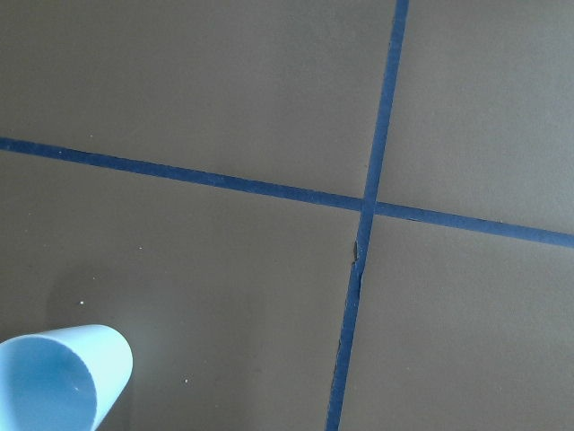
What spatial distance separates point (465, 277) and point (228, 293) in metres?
0.18

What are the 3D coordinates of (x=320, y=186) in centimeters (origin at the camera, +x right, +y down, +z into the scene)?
(2.5, -2.2, 32.2)

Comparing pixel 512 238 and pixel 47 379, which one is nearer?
pixel 47 379

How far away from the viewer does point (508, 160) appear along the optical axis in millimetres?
324

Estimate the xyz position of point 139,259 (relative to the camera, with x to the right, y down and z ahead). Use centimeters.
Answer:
(-11.4, 3.5, 31.9)

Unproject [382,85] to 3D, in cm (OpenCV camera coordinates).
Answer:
(7.4, -10.1, 32.6)

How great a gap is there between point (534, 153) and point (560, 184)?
31 millimetres

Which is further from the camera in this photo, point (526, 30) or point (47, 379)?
point (526, 30)

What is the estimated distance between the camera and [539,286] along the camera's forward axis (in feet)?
1.05

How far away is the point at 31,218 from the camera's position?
0.32 meters

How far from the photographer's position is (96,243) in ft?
1.05

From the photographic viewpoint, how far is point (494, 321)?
1.045ft

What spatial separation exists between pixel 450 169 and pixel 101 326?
291 mm

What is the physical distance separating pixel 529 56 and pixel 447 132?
0.298 ft

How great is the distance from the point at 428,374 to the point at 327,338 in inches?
3.21

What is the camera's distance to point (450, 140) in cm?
32.5

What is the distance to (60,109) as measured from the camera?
323 mm

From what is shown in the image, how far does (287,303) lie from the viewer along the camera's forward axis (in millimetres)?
318

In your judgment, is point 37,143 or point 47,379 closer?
point 47,379

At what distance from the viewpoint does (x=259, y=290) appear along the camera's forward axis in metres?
0.32

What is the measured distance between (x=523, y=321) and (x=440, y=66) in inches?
8.20
